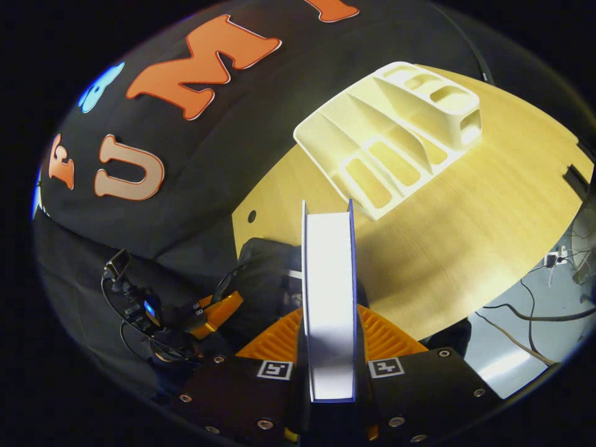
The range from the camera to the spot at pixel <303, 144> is 0.386m.
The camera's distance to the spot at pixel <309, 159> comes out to 0.619m.
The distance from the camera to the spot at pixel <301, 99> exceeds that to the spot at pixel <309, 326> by 0.381m.
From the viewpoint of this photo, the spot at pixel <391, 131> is 0.401m away.
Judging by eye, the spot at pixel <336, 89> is 0.483m from the camera.
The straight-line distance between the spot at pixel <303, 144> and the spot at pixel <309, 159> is 0.239m.
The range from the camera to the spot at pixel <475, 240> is 0.241m.
